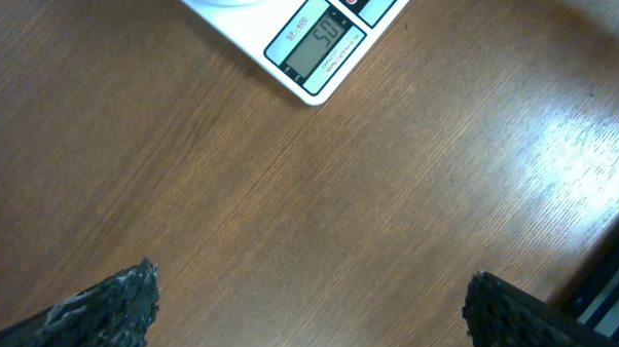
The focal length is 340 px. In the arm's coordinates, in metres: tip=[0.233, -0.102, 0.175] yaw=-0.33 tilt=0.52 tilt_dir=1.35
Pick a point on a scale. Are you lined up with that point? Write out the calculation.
Scale: at (306, 28)
Where the gripper would land: (329, 221)
Gap right in the image: about -0.019 m
Gap up in the image: about 0.158 m
Image right, in the arm's axes = (cos(yaw), sin(yaw)) = (cos(-0.33), sin(-0.33)) = (0.946, -0.324)
Image up, in the arm's axes = (-sin(yaw), cos(yaw)) = (0.324, 0.946)
Move = gap right * image right + gap up * image up = -0.019 * (0.946, -0.324) + 0.158 * (0.324, 0.946) = (0.033, 0.156) m
Goal = tip + move = (0.233, -0.102) + (0.033, 0.156) = (0.266, 0.054) m
Length of the move = sqrt(0.033^2 + 0.156^2) = 0.159 m
Lined up (within 0.02 m)? 0.159 >= 0.02, so no
